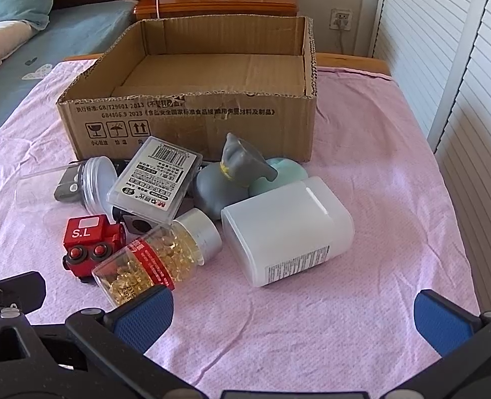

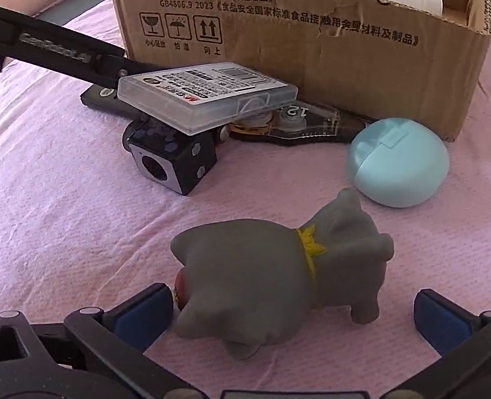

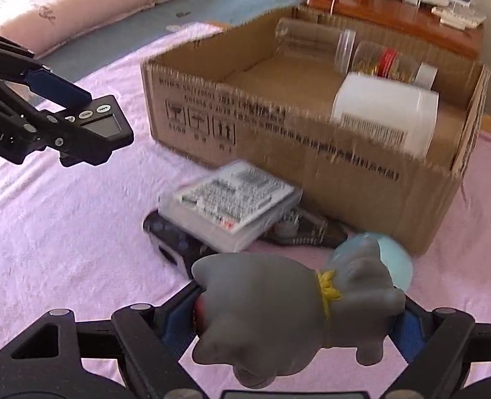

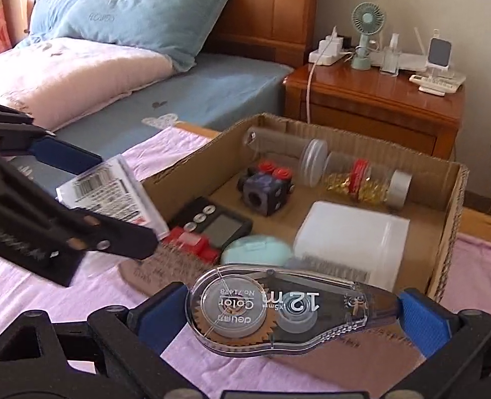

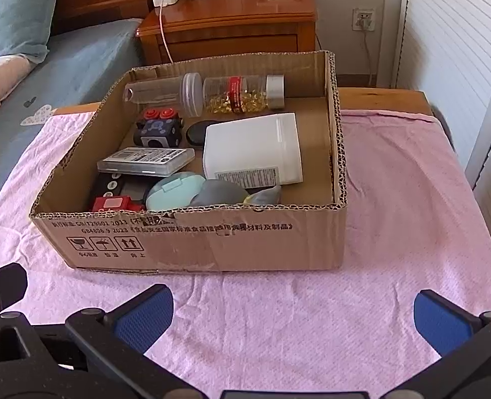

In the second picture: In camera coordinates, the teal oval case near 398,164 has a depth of 16.9cm.
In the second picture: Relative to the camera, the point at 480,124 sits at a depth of 21.6cm.
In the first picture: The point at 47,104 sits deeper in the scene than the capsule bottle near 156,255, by 23.4cm.
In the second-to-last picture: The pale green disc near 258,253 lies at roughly 29.8cm from the camera.
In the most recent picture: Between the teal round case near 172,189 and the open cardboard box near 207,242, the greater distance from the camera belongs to the teal round case.
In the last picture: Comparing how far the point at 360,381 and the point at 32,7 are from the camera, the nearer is the point at 360,381.
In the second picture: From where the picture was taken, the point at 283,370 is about 13.3cm away.
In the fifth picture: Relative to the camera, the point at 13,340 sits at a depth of 7.8cm.
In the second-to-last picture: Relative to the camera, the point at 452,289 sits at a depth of 30.3cm.
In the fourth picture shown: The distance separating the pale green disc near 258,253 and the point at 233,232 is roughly 4.8cm.
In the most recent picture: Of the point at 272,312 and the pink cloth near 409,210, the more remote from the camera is the pink cloth near 409,210.
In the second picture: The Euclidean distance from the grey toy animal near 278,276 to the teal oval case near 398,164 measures 9.5cm.
